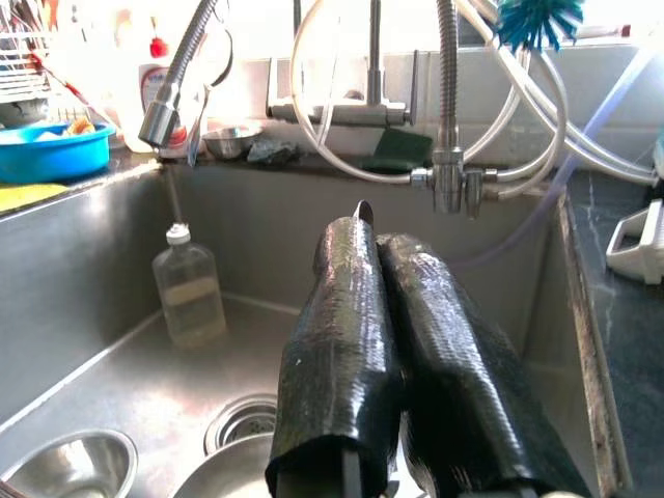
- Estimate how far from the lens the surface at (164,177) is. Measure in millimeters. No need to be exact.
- 620 millimeters
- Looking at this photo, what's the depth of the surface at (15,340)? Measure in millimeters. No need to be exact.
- 464 millimeters
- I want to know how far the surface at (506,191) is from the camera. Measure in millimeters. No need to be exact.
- 339 millimeters
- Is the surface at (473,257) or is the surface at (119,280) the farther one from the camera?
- the surface at (119,280)
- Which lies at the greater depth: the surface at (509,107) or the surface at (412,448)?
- the surface at (509,107)
